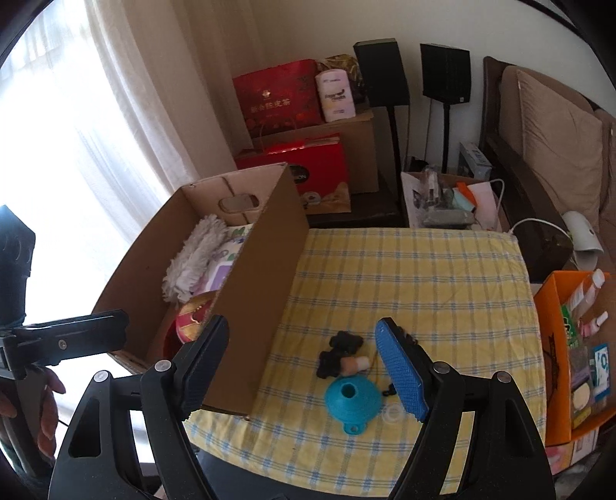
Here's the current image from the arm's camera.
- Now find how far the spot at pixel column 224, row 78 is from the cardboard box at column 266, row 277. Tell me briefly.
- About 23.7 inches.
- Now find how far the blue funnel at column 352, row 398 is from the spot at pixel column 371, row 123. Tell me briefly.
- About 26.5 inches.
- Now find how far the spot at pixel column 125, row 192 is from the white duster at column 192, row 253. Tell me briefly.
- About 8.1 inches.
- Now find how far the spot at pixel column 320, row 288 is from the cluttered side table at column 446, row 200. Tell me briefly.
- About 20.0 inches.
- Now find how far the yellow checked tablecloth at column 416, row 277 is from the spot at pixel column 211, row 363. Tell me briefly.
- About 12.5 inches.
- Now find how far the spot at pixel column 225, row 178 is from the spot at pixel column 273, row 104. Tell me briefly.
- About 13.6 inches.
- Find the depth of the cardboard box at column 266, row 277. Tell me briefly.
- About 11.4 inches from the camera.
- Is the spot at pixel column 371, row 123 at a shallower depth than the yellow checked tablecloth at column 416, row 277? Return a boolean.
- false
